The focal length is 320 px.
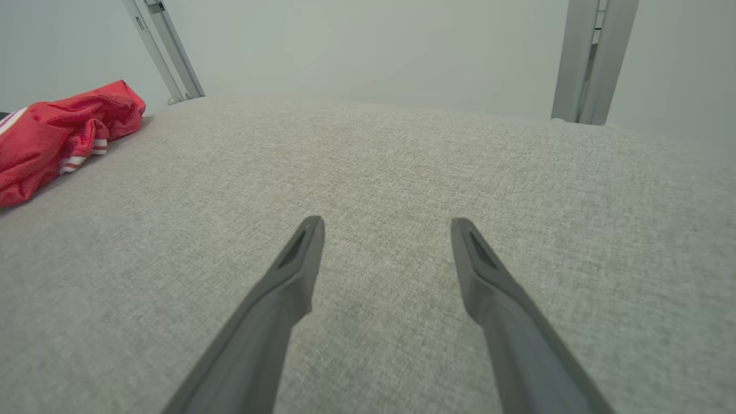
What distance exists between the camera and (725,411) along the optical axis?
72 mm

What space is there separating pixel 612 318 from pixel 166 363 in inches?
5.82

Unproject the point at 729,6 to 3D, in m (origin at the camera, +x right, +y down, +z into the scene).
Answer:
(0.390, -0.216, 0.308)

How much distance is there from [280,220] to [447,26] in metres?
0.463

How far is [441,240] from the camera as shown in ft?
0.443

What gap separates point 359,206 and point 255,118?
0.200 meters

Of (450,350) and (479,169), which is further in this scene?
(479,169)

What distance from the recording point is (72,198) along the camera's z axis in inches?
9.37

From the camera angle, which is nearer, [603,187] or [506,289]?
[506,289]

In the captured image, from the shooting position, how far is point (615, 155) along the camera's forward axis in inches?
6.70

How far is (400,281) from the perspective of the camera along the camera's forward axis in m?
0.122

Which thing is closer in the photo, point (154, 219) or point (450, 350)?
point (450, 350)

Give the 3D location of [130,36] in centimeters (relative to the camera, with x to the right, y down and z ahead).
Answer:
(-62.2, -44.8, 82.5)

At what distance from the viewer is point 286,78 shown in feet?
2.476

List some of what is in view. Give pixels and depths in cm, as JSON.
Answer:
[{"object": "garment", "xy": [46, 132], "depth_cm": 26.0}]

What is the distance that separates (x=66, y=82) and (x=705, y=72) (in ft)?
3.911

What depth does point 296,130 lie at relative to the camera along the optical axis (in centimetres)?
26.5

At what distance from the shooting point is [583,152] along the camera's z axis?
0.176 metres
